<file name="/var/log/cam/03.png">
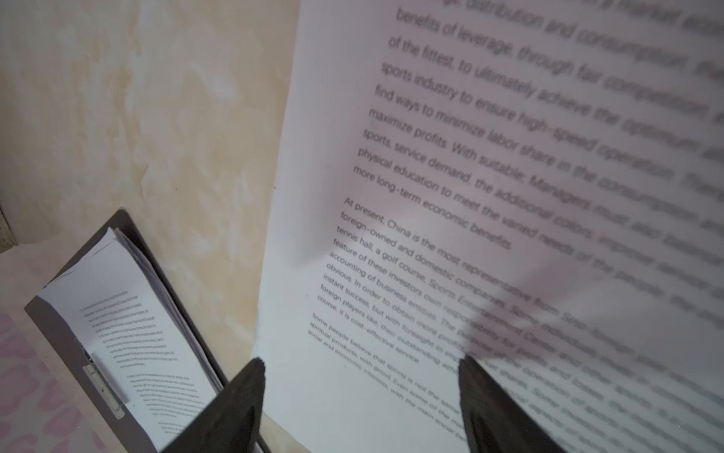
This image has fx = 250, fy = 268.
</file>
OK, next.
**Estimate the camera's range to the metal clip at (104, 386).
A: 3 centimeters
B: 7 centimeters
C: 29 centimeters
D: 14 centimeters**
C: 29 centimeters

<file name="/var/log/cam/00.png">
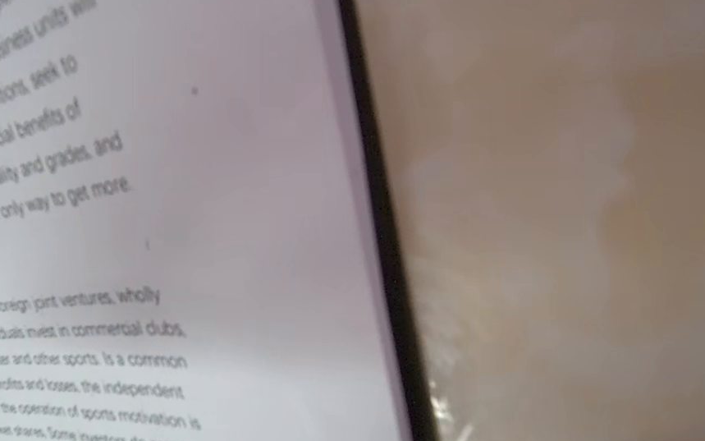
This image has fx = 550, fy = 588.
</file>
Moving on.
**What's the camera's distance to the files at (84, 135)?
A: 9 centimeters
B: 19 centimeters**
A: 9 centimeters

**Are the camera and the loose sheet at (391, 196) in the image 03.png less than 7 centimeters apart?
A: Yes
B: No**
B: No

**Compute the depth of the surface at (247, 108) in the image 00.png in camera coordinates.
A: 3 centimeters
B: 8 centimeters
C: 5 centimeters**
B: 8 centimeters

